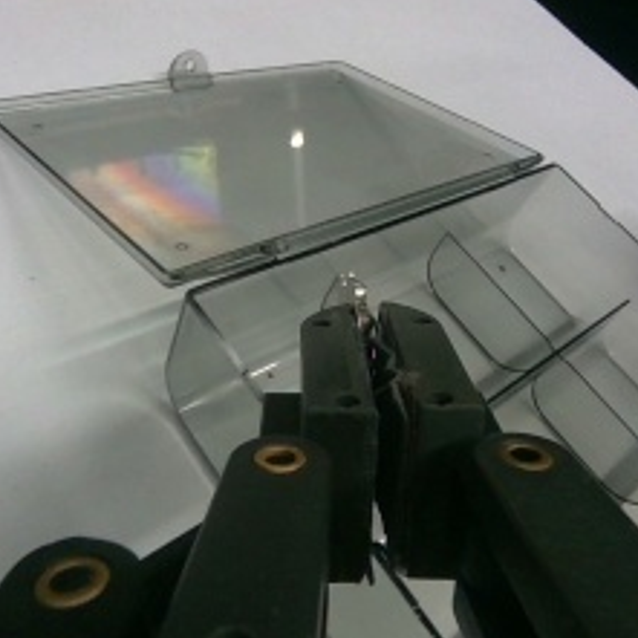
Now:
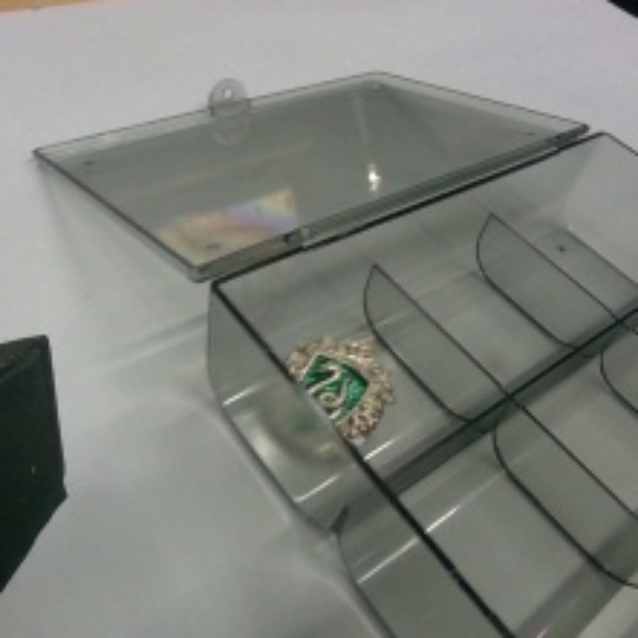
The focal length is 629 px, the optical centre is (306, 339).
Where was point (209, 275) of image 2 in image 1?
[182, 281]
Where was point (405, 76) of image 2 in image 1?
[366, 70]
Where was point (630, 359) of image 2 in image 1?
[557, 384]
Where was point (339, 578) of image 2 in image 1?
hidden
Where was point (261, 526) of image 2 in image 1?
hidden
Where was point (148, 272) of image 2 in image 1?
[100, 257]
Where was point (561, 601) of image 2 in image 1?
hidden
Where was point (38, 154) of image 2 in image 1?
out of view
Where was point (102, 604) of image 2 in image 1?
hidden
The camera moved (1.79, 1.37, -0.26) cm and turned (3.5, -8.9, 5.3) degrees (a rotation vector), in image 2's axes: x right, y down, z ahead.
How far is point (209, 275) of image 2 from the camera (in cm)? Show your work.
In image 1: (182, 281)
Lens distortion: small
With the camera's turn undone = (182, 281) rotated by (-3.5, 8.9, -5.3) degrees = (278, 327)
Parallax in x = 278 - 209 = 69 px
Pixels from centre = 278 - 306 = -28 px
Depth = (focal length · move right - pixels from centre · move ahead) / parallax = (629 · 1.79 - (-28) · (-0.26)) / 69 = (1125.91 - 7.28) / 69 = 1118.63 / 69 = 16.2 cm
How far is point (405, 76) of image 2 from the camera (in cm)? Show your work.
In image 1: (366, 70)
Lens distortion: small
With the camera's turn undone = (366, 70) rotated by (-3.5, 8.9, -5.3) degrees = (440, 100)
Parallax in x = 440 - 405 = 35 px
Pixels from centre = 440 - 306 = 134 px
Depth = (focal length · move right - pixels from centre · move ahead) / parallax = (629 · 1.79 - 134 · (-0.26)) / 35 = (1125.91 - (-34.84)) / 35 = 1160.75 / 35 = 33.2 cm
